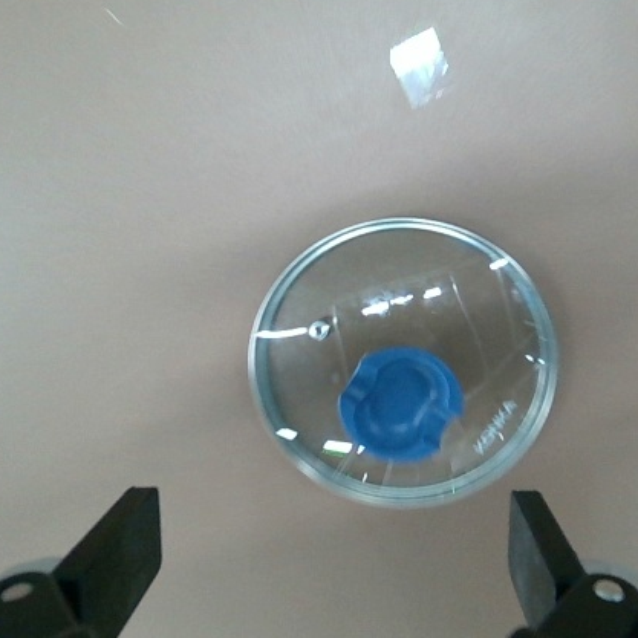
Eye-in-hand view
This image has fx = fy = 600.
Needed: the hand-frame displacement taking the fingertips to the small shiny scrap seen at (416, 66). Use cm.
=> right 3, up 16, forward 15
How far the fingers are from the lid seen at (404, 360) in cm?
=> 14
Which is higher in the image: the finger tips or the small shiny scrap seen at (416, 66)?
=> the small shiny scrap seen at (416, 66)
